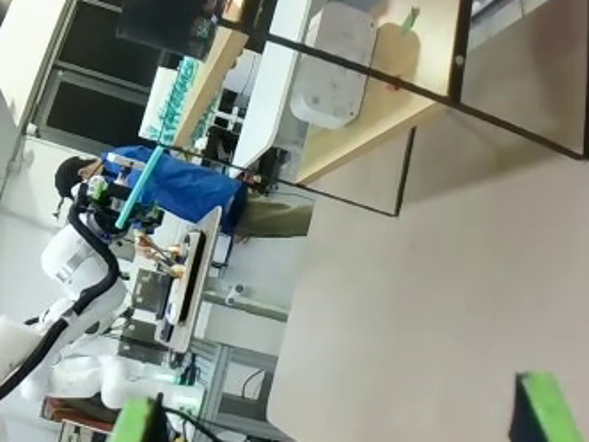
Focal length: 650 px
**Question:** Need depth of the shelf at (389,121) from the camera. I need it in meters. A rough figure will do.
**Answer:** 0.60

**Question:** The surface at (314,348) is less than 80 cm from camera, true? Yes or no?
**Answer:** no

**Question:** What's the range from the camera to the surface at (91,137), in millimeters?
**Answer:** 5404

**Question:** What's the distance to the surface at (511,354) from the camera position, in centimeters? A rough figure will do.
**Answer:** 59

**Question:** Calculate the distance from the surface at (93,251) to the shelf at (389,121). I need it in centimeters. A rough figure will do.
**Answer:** 68

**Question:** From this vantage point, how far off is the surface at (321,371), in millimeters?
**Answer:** 1022

